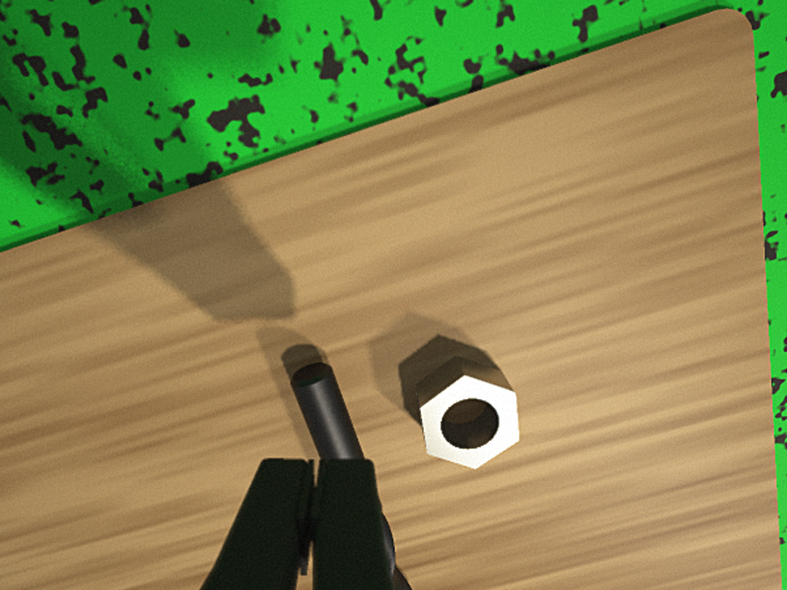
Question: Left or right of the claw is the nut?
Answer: Right

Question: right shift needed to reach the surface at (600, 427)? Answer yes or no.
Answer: Yes

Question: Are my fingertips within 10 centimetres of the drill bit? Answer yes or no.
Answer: Yes

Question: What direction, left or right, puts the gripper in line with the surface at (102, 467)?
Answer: Left

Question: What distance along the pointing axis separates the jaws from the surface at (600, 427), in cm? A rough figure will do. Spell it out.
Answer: Five centimetres

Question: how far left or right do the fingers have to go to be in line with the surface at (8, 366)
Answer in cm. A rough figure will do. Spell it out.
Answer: Left nine centimetres

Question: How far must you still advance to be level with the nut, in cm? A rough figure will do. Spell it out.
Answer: Four centimetres

